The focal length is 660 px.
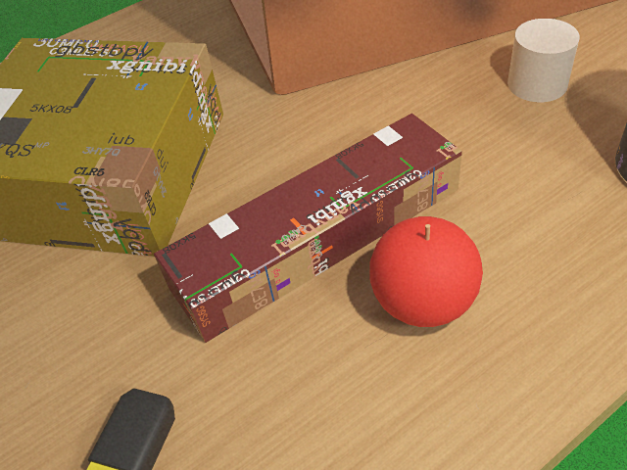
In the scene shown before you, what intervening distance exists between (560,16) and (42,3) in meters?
1.929

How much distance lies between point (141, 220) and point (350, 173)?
13.1 cm

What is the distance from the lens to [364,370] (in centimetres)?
36.3

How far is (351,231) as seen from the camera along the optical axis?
399mm

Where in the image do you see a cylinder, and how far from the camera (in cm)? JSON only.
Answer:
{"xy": [542, 59], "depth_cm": 46.5}

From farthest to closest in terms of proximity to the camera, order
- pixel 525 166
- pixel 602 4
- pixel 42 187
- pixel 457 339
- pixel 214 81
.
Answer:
pixel 602 4
pixel 214 81
pixel 525 166
pixel 42 187
pixel 457 339

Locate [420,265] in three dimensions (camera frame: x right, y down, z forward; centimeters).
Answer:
(5.5, 1.6, 33.8)

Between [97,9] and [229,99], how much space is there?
1.706 meters

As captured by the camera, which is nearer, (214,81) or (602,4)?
(214,81)

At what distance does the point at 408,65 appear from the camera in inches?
21.16

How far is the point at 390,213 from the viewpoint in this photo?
41.2 cm

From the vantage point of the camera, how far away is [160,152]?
41.1cm

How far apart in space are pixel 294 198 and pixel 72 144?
14.2cm

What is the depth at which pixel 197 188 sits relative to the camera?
1.534 feet

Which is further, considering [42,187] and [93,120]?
[93,120]

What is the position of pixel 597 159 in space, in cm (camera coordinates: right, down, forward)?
(19.3, -5.2, 44.9)

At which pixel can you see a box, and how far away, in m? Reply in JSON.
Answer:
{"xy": [308, 224], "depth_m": 0.386}

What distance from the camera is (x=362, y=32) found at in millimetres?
499

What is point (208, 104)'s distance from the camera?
1.585 ft
